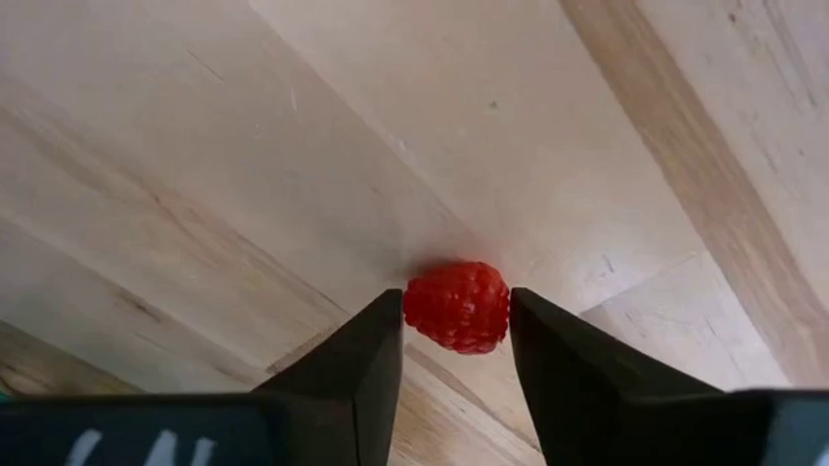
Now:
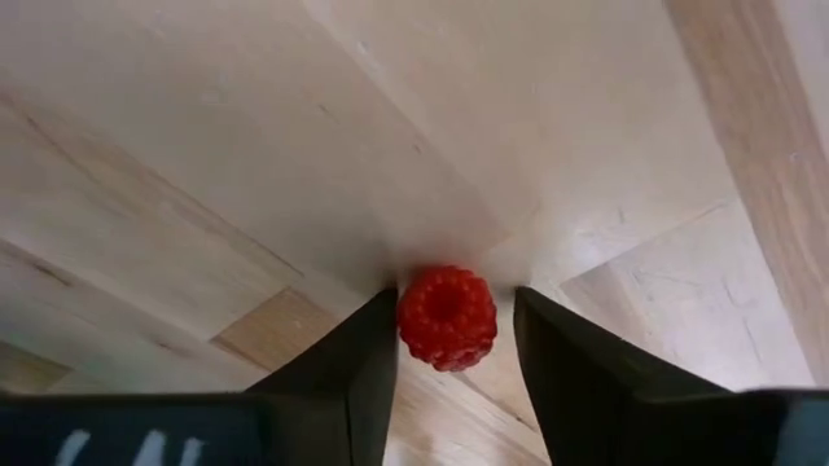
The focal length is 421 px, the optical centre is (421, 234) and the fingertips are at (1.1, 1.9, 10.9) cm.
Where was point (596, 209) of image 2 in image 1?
[588, 259]
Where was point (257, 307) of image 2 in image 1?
[307, 340]
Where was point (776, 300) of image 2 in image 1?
[757, 338]
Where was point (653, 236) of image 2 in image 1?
[639, 281]
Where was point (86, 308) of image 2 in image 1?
[168, 340]
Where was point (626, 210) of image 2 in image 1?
[613, 260]
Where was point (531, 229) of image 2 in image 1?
[537, 275]
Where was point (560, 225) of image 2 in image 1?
[561, 273]
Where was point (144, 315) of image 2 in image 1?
[214, 346]
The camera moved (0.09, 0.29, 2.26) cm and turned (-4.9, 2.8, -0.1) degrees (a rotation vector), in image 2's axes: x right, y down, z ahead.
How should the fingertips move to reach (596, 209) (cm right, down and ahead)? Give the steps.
In image 1: (588, 259)
Lens distortion: small
Without the rotation = (588, 259) rotated by (4.9, -2.8, 0.1) degrees = (564, 223)
Parallax in x = 564 - 596 = -32 px
Pixels from centre = 564 - 421 = 143 px
Depth = (focal length * move right - pixels from centre * move ahead) / parallax = (421 * 0.09 - 143 * 2.26) / (-32) = (37.89 - 323.18) / (-32) = -285.29 / (-32) = 8.9 cm
Right of the camera = (x - centre x) * depth / focal length = (596 - 421) * 8.9 / 421 = 3.7 cm
Down from the camera = (y - centre y) * depth / focal length = (209 - 234) * 8.9 / 421 = -0.5 cm
Offset = (right, down, depth) - fingertips = (3.7, -0.5, 8.9) - (1.1, 1.9, 10.9) = (2.6, -2.4, -2.0) cm
Between the fingers? no
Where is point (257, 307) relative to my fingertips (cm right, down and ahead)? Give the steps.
In image 1: (307, 340)
Lens distortion: small
Without the rotation = (307, 340) rotated by (4.9, -2.8, 0.1) degrees = (287, 303)
Parallax in x = 287 - 257 = 30 px
Pixels from centre = 287 - 421 = -134 px
Depth = (focal length * move right - pixels from centre * move ahead) / parallax = (421 * 0.09 - (-134) * 2.26) / 30 = (37.89 - (-302.84)) / 30 = 340.73 / 30 = 11.4 cm
Right of the camera = (x - centre x) * depth / focal length = (257 - 421) * 11.4 / 421 = -4.4 cm
Down from the camera = (y - centre y) * depth / focal length = (307 - 234) * 11.4 / 421 = 2.0 cm
Offset = (right, down, depth) - fingertips = (-4.4, 2.0, 11.4) - (1.1, 1.9, 10.9) = (-5.5, 0.1, 0.5) cm
Between the fingers? no
